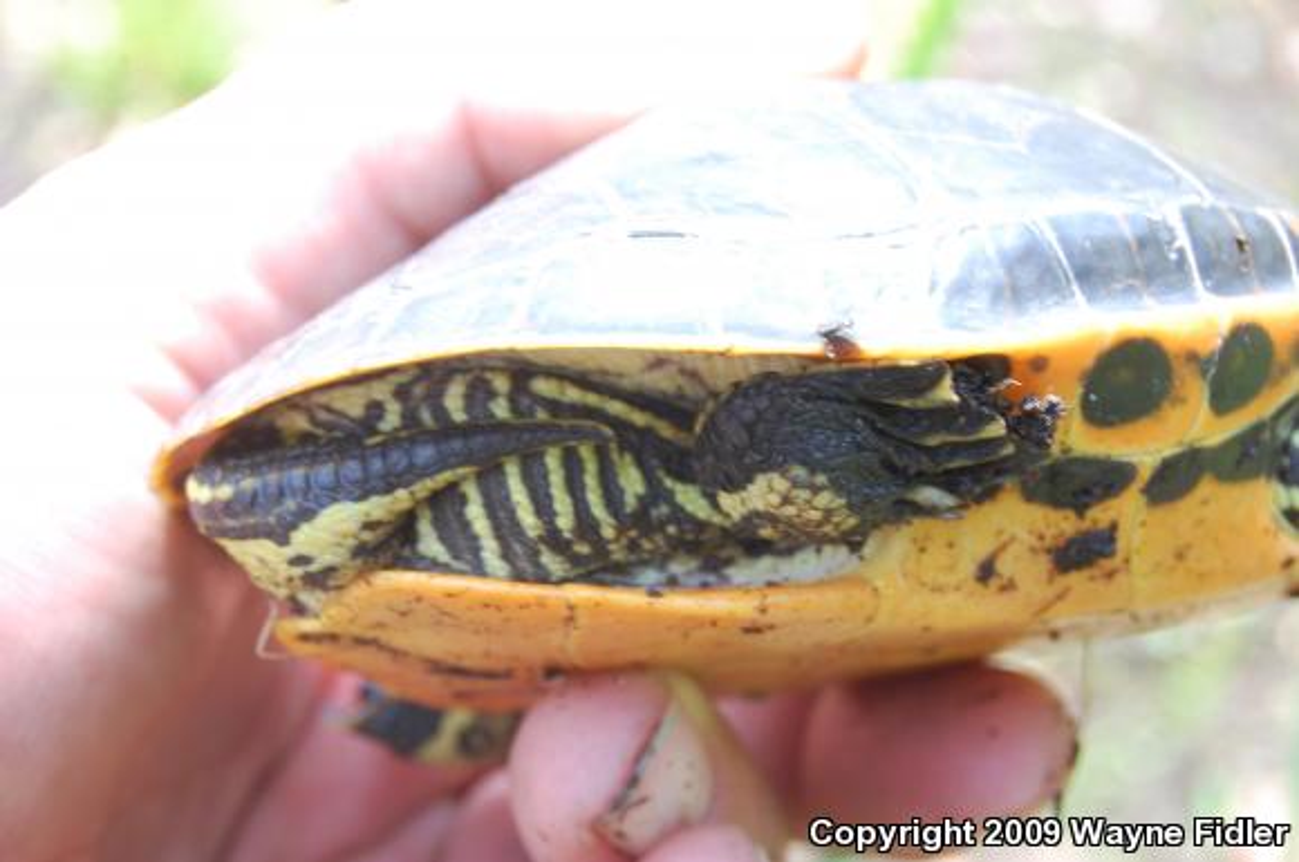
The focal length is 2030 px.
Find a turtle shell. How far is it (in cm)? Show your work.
Location: (845, 289)
Opposite edges: (173, 442), (1293, 325)
Size in pixels = √((1293 − 173)² + (442 − 325)²) = 1126 px
Actual size ≈ 11.0 cm
Distance = focal length × actual size / size in pixels = 2030 × 11.0 / 1126 = 19.8 cm
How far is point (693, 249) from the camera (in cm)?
19.1
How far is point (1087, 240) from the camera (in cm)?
19.5
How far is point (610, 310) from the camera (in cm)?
18.5
